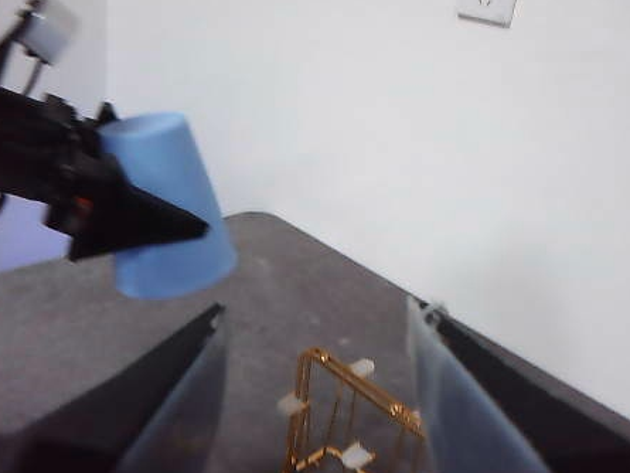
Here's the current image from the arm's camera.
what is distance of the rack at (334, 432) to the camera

About 77.1 cm.

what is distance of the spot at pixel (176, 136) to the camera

About 38.3 cm.

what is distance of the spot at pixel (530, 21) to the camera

About 79.5 cm.

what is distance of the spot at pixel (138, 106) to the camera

About 147.0 cm.

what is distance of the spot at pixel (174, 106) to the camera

About 137.0 cm.

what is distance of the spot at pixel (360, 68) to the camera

About 100.4 cm.

